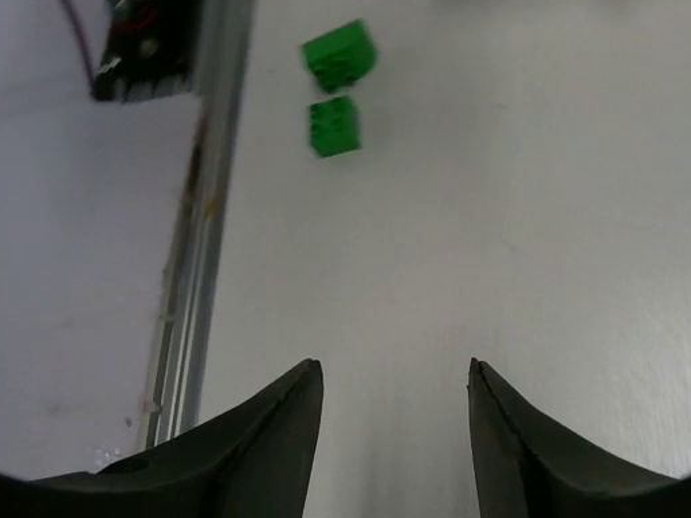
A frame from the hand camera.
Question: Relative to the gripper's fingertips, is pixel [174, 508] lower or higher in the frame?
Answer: Lower

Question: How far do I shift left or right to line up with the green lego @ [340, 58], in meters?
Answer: 0.048 m to the left

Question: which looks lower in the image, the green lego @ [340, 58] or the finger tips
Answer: The finger tips

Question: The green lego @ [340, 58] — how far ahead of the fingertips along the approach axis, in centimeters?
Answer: Roughly 27.9 cm

